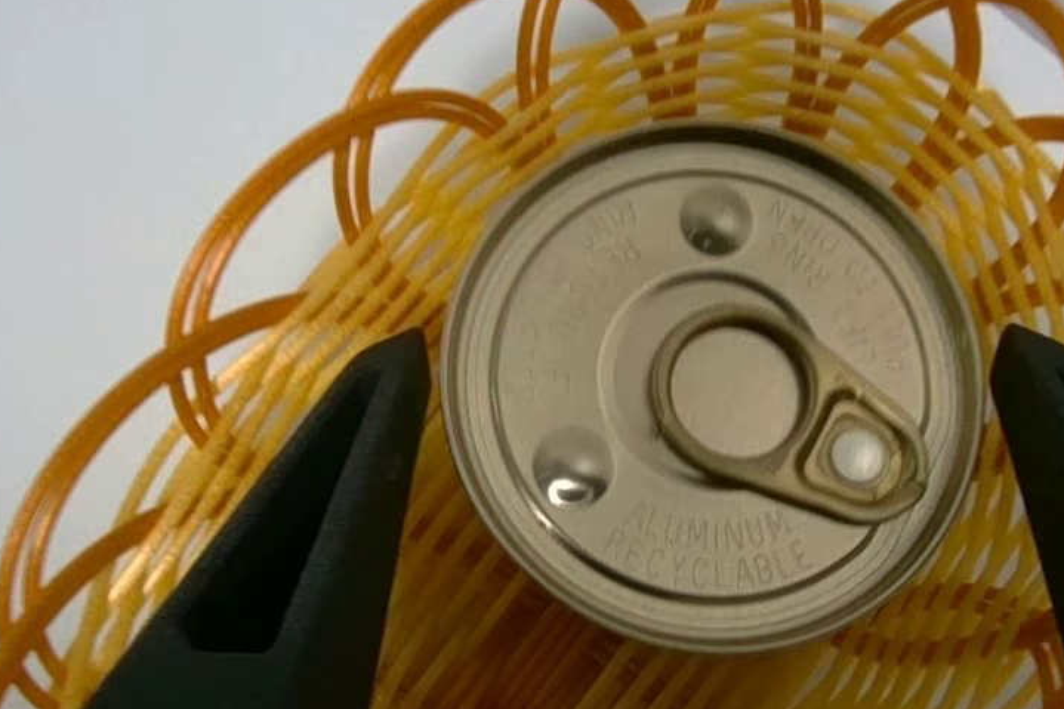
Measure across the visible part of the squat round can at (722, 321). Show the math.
True size ≈ 6.4 cm
Edges: (667, 646), (756, 128)
Size in the image = √((756 - 667)² + (646 - 128)²) = 526 px
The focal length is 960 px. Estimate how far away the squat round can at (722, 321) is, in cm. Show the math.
Depth = focal length · true size / size in the image = 960 · 6.4 / 526 = 11.7 cm
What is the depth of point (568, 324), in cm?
12.0
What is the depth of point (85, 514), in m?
0.168
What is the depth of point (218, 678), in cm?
7.2
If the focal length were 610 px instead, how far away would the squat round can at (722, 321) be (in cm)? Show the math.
Depth = focal length · true size / size in the image = 610 · 6.4 / 526 = 7.4 cm
